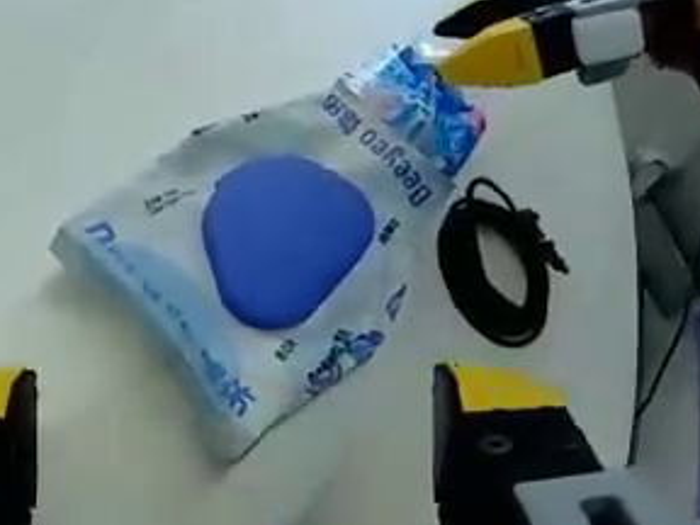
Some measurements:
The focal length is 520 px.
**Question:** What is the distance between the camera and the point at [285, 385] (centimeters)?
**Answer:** 20.0 cm.

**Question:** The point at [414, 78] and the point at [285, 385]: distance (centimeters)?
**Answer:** 27.0 cm.

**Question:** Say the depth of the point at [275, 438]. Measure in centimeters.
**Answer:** 19.9 cm.

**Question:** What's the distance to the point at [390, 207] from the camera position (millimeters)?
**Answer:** 293 mm.

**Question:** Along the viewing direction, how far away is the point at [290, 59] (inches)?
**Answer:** 13.1 in.

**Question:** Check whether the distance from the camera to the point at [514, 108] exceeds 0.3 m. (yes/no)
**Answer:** Yes.

